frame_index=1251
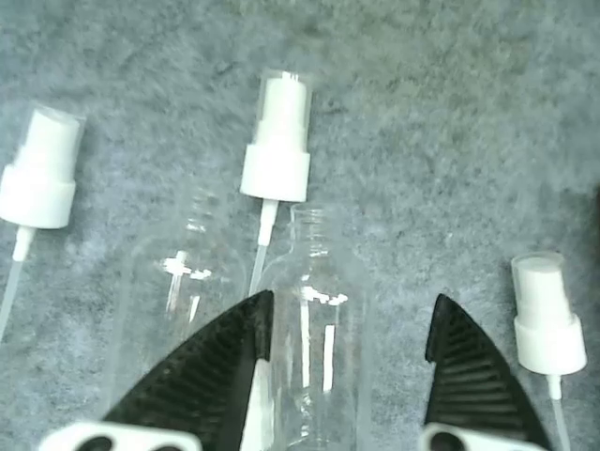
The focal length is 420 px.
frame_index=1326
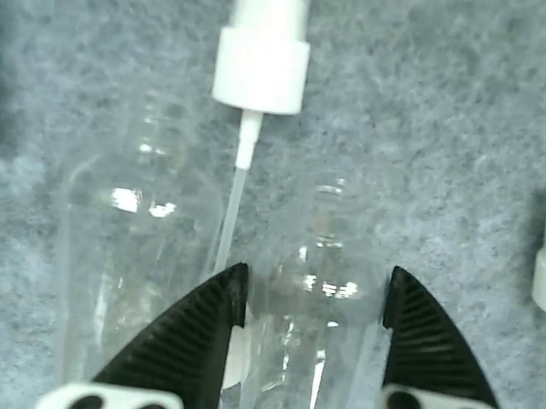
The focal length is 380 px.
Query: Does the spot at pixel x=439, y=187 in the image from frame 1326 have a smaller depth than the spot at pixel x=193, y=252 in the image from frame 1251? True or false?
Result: true
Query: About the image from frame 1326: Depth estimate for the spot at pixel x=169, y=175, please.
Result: 0.124 meters
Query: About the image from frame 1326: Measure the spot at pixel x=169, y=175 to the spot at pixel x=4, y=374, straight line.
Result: 0.132 meters
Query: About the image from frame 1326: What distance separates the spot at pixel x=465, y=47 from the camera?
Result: 0.104 meters
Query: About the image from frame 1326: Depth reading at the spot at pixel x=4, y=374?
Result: 0.171 meters
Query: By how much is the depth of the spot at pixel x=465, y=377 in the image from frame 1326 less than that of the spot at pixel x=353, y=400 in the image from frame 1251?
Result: 0.099 meters
